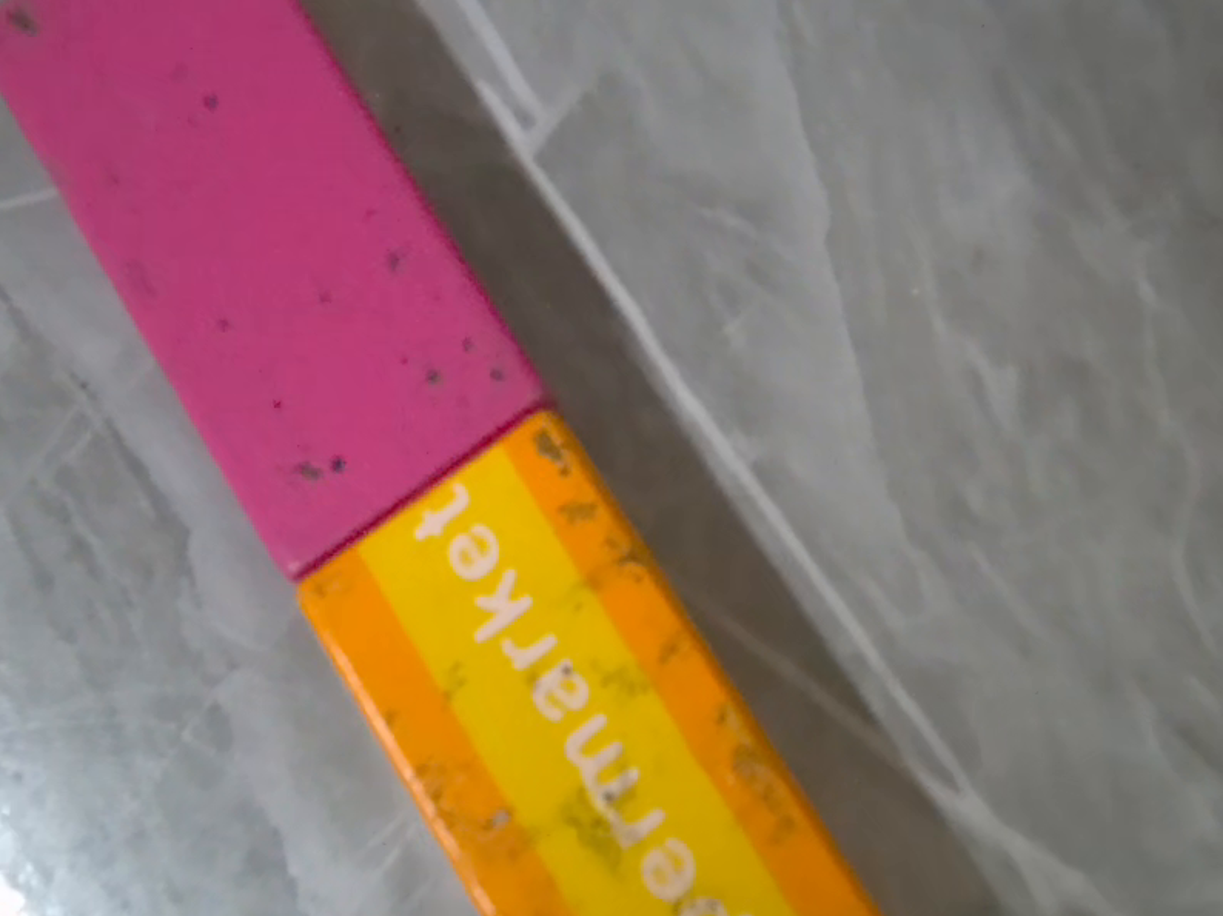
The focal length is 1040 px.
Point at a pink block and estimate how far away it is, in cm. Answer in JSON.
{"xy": [328, 339], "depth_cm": 9.3}
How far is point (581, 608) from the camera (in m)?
0.09
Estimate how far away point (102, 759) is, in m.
0.11
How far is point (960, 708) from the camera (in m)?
0.10
